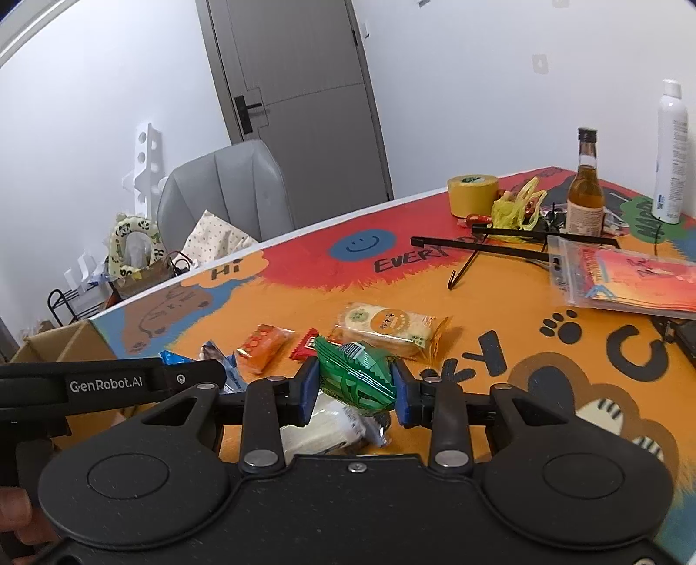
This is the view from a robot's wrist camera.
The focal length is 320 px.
[INFO] camera distance the spot at pixel x=623, y=334 minus the green snack packet seen at x=357, y=378 (inches): 3.5
[INFO] camera distance the yellow tape roll seen at x=471, y=193 minus the small orange packet seen at x=260, y=345 (inches): 6.1
[INFO] camera distance the spot at pixel x=204, y=326 minus the zip bag seen at x=622, y=278 (inches): 5.1
[INFO] camera distance the brown bottle seen at x=584, y=191 minus the white packet seen at x=322, y=427 (inches): 4.8
[INFO] range offset the spot at pixel x=105, y=160 behind the rice-cracker pack seen at x=389, y=327 (inches): 45.2
[INFO] the spot at pixel x=477, y=169 distance from lens (inches): 42.2
[INFO] nearest pick (the spot at pixel x=347, y=147, the spot at pixel x=370, y=386): spot at pixel x=370, y=386
[INFO] 3D dist the rice-cracker pack seen at x=389, y=327 to the white packet seen at x=322, y=427 (inches): 4.1
